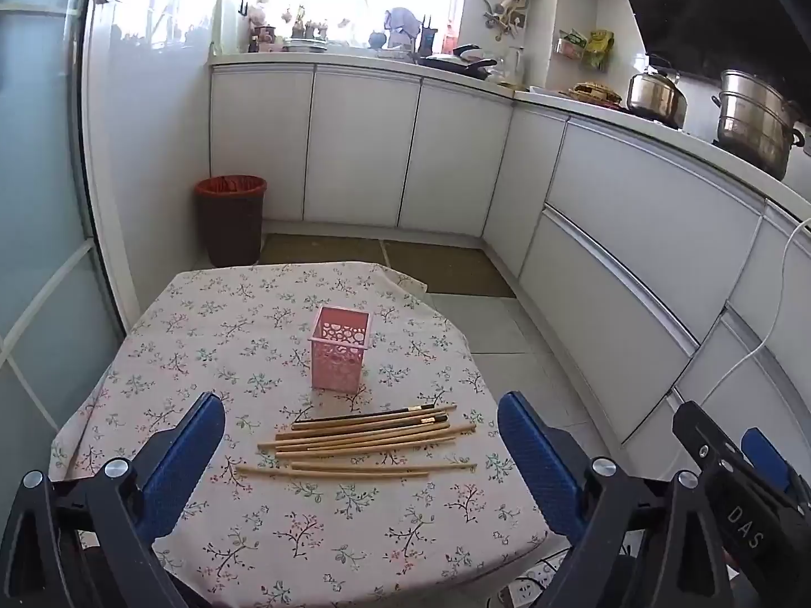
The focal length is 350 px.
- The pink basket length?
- 12.0 centimetres
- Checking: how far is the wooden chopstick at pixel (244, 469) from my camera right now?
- 37.0 centimetres
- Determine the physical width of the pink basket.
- 7.0 centimetres
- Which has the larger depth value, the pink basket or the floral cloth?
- The pink basket
